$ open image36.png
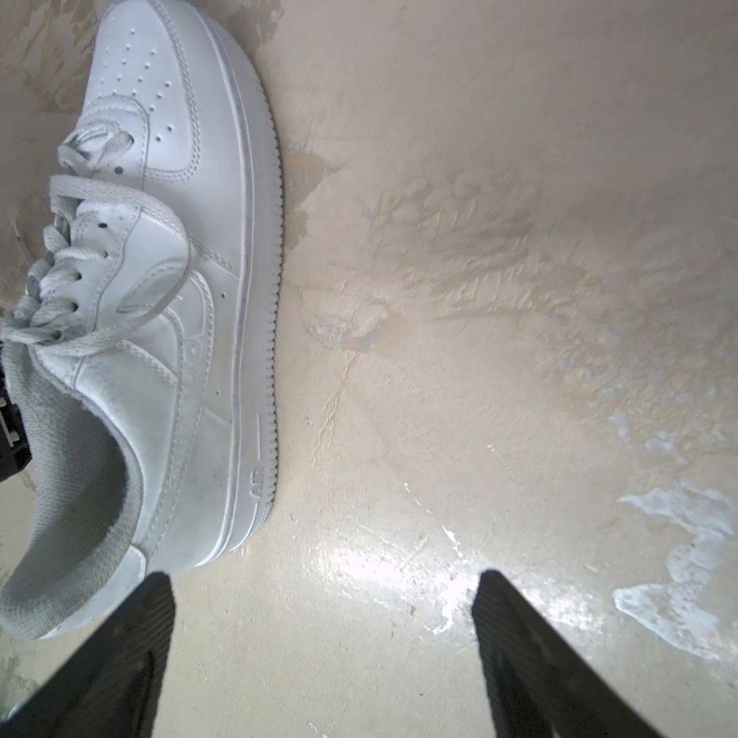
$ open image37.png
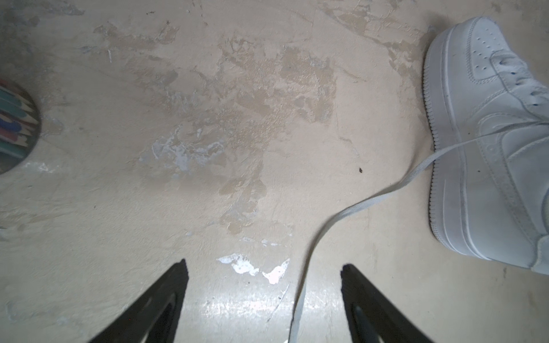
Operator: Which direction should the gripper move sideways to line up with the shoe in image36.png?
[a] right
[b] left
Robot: [b] left
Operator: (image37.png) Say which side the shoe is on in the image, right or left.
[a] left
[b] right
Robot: [b] right
